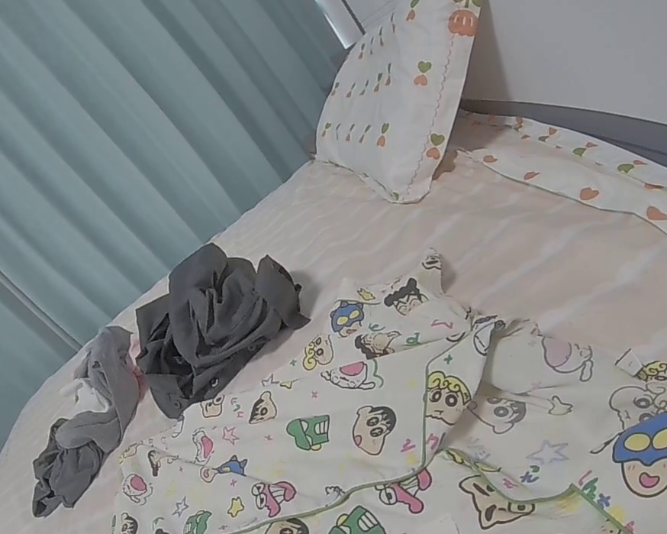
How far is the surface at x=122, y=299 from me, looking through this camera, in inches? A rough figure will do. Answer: 63 inches, roughly.
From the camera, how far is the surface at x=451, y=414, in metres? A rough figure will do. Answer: Depth: 0.26 metres.
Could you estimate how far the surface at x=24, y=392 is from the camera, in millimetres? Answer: Roughly 1562 millimetres from the viewpoint.
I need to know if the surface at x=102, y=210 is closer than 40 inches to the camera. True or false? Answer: false
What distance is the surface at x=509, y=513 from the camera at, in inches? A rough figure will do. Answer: About 8 inches from the camera.
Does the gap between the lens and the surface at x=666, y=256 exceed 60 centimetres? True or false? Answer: false
